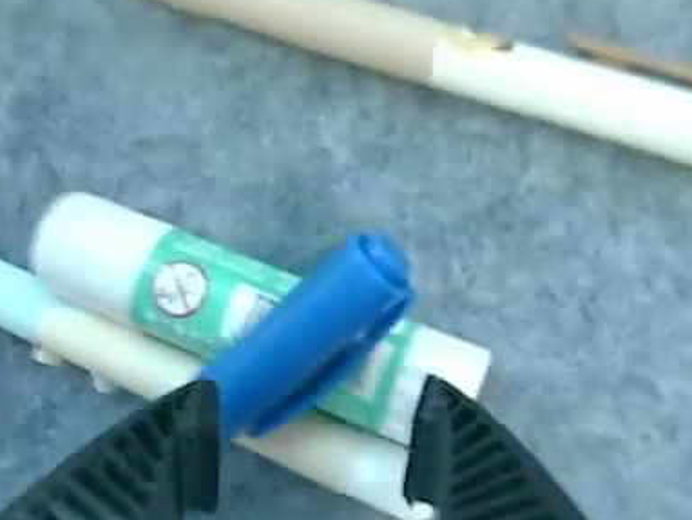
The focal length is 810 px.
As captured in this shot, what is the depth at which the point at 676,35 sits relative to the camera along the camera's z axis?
0.137 m

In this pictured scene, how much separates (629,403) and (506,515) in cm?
4.7

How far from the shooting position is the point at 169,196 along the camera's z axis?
0.157m

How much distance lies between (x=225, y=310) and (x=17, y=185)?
0.062 metres

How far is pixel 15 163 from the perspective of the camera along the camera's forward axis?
6.51 inches

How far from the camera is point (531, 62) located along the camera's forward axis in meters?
0.134

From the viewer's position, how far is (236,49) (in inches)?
6.09

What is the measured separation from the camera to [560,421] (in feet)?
0.455

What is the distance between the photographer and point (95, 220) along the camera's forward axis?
14.4 centimetres

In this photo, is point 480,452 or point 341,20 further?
point 341,20

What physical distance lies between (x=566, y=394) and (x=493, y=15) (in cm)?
6.5

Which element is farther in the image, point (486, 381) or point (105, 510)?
point (486, 381)

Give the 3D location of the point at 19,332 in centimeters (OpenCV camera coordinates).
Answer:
(-6.4, 1.4, 15.6)

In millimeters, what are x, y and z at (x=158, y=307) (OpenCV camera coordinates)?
(-32, 8, 138)

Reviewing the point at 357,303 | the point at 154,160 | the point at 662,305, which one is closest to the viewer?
the point at 357,303

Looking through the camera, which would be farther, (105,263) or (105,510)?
(105,263)

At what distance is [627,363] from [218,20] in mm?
96

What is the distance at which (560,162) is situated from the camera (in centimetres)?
14.0

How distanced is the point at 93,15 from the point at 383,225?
0.074 metres

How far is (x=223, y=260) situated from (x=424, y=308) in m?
0.036

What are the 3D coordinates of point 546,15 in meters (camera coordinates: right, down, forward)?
(0.034, -0.042, 0.142)

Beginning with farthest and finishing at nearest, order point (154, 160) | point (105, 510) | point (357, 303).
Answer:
point (154, 160) > point (357, 303) > point (105, 510)

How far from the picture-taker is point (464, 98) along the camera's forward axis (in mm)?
142
